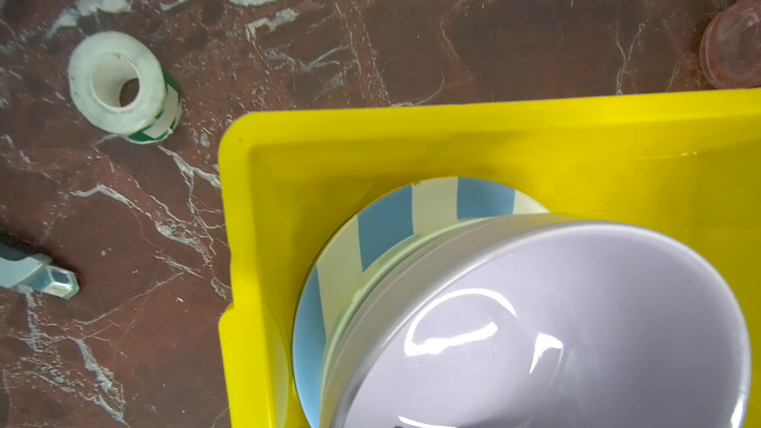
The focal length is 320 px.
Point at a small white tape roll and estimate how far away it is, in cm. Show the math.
Pixel: (110, 59)
Endpoints: (91, 122), (155, 58)
Apparent span = √((155 − 91)² + (122 − 58)²) = 91 px
Real span ≈ 5.3 cm
Distance from the camera = focal length × real span / apparent span = 320 × 5.3 / 91 = 18.6 cm
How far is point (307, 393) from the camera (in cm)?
20.2
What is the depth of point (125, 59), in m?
0.19
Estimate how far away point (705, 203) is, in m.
0.26
